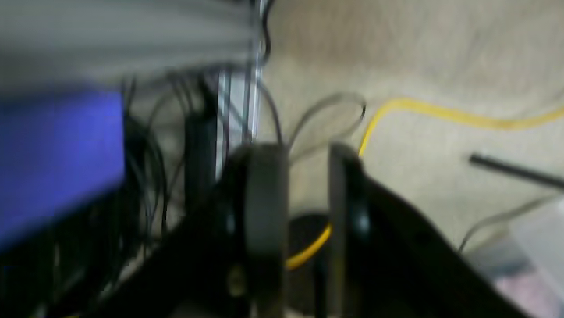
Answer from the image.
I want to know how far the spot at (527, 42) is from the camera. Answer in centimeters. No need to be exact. 54 cm.
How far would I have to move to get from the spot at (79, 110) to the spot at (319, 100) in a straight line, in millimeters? 445 mm.
